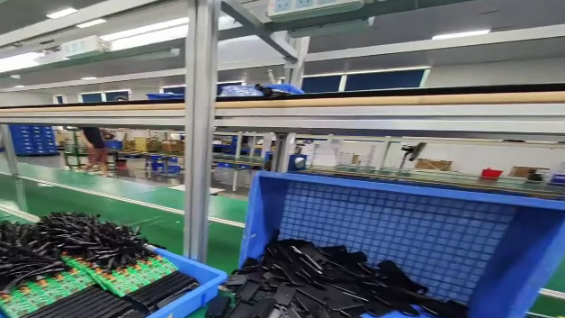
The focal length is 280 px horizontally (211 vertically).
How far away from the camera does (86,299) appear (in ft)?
1.349

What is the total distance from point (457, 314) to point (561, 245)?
0.938 feet

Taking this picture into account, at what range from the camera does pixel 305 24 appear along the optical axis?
0.713 metres

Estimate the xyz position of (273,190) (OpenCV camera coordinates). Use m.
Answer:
(-0.023, 0.099, 0.668)

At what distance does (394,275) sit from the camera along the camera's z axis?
67.0 centimetres

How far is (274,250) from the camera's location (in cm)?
66.2

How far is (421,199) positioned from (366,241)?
17.1 cm

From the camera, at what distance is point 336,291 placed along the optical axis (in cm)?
54.7

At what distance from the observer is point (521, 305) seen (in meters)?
0.458

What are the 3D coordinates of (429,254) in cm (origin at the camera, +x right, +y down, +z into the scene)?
(31.7, 28.1, 65.0)

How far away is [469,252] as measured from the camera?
0.628m

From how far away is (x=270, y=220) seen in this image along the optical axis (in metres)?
0.693

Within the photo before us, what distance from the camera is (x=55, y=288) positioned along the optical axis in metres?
0.414

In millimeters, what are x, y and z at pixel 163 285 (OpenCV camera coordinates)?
(-241, 340, 495)
